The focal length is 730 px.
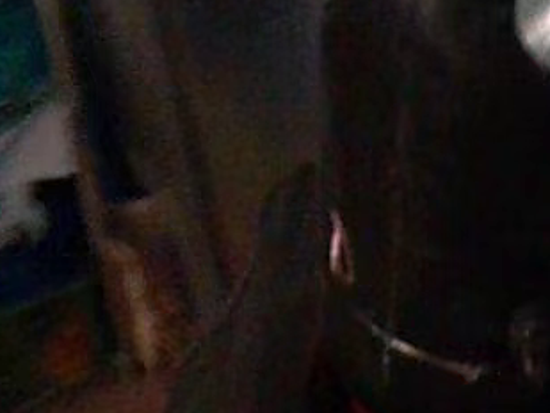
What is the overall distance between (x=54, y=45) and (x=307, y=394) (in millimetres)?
940

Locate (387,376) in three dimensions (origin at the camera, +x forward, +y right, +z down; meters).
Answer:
(0.058, 0.009, 0.014)

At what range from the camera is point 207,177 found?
833mm

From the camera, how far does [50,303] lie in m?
1.048

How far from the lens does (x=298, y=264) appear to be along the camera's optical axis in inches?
2.71

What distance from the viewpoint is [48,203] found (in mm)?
1105

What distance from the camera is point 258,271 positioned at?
0.231ft

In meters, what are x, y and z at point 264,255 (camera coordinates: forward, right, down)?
(0.072, -0.001, 0.005)

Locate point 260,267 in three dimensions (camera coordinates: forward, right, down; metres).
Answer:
(0.071, -0.001, 0.006)

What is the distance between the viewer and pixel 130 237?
3.729 ft

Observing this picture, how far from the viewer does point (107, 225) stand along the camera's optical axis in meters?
1.083

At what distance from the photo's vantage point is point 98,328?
3.669 ft

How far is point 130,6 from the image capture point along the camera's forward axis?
0.806m
